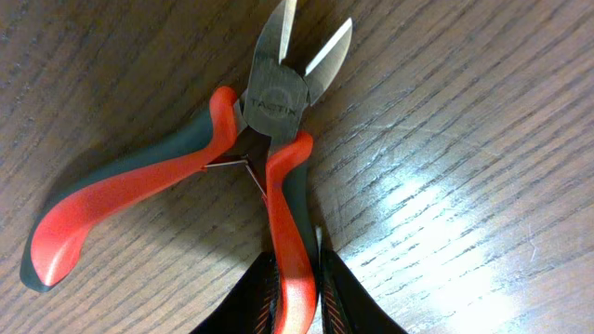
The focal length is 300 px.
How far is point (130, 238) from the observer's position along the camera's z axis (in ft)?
0.303

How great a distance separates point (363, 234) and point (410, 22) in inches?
2.31

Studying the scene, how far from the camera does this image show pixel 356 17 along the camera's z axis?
6.6cm

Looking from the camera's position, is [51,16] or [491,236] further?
[491,236]

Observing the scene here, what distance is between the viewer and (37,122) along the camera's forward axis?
76 millimetres

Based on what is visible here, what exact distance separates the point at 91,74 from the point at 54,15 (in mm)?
14

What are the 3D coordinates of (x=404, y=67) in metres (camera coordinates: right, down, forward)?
(0.025, -0.023, 0.071)

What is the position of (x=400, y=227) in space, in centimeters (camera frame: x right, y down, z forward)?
(3.1, 1.8, 9.1)

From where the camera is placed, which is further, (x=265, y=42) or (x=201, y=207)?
(x=201, y=207)

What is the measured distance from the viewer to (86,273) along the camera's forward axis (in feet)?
0.324

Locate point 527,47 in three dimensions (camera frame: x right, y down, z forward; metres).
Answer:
(0.053, -0.027, 0.069)

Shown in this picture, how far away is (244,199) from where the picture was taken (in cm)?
8.6

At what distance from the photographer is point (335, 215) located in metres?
0.089

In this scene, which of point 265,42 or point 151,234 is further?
point 151,234

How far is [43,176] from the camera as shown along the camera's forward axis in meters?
0.083

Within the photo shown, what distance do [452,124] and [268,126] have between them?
0.047 meters

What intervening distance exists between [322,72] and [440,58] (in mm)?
28

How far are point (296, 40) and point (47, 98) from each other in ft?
0.206

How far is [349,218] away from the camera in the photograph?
8.9 cm

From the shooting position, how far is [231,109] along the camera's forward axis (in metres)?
0.072
